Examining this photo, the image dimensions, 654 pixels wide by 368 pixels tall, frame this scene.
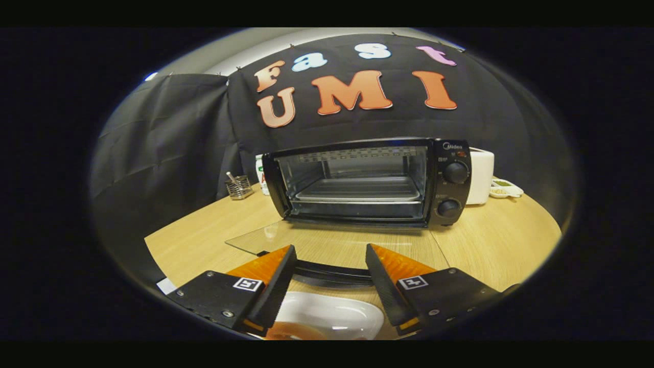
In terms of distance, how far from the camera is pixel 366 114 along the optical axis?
714mm

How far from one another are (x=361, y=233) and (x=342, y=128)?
2.189 feet

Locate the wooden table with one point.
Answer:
(511,239)

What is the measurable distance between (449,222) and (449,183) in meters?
0.086

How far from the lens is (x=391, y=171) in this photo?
44.0 centimetres

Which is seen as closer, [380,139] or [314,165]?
[380,139]

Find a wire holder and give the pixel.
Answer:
(239, 187)

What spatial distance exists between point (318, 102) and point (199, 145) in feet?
2.836

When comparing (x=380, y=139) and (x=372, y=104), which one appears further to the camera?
(x=372, y=104)

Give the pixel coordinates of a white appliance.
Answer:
(482,176)

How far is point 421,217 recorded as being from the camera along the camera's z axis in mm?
254

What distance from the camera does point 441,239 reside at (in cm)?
23.2

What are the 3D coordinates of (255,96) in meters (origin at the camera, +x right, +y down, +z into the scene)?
(-0.524, -0.738, 0.875)

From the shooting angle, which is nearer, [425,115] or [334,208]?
[334,208]

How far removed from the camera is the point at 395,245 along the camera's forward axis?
251mm

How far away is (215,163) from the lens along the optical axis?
99.9 cm

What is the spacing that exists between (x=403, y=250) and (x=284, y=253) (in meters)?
0.192

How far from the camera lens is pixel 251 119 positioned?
0.974m

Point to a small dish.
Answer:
(506, 190)

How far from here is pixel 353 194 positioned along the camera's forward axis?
0.319m

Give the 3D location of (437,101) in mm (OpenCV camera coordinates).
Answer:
(487, -475, 551)

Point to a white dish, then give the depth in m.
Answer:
(332, 315), 0.135 m

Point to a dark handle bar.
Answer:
[329,271]
